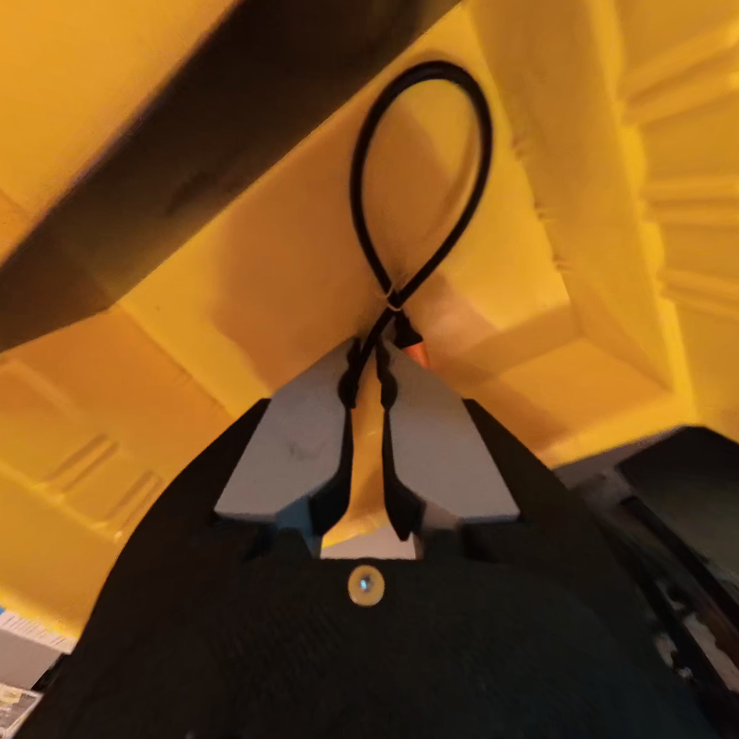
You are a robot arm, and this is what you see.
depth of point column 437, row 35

4.0 inches

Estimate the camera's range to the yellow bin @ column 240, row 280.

5.6 inches

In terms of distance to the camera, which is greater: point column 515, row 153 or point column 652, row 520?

Point column 652, row 520

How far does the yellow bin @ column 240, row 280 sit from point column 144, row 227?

1.9 inches

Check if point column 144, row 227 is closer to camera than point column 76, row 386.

Yes

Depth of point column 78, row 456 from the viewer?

4.6 inches

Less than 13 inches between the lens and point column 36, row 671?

No

